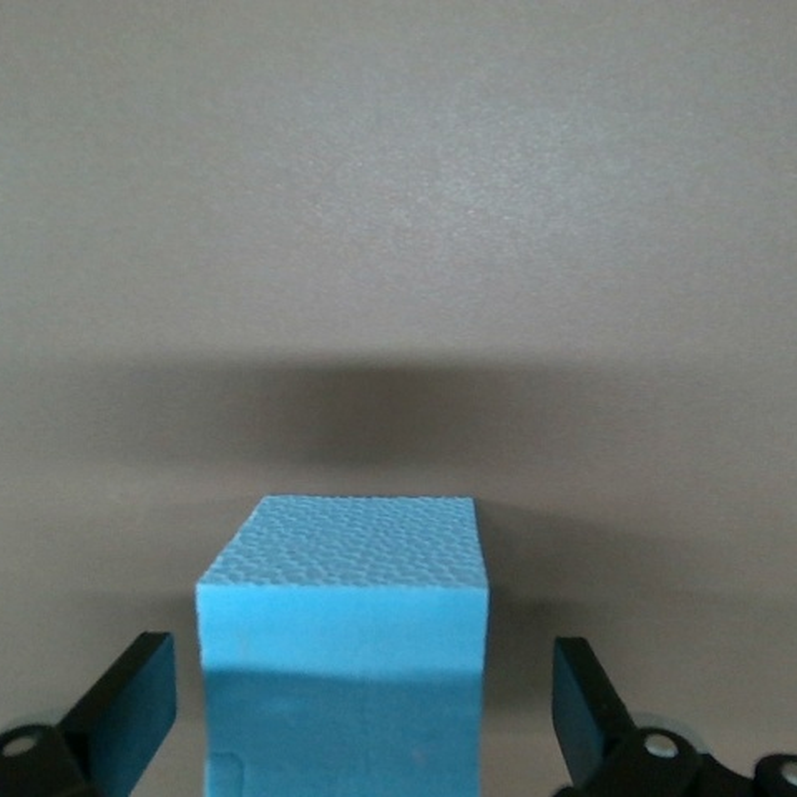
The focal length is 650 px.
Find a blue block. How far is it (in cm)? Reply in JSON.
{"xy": [341, 606], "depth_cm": 12.1}
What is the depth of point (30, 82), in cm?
15.6
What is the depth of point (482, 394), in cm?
16.7
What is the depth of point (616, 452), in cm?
16.8
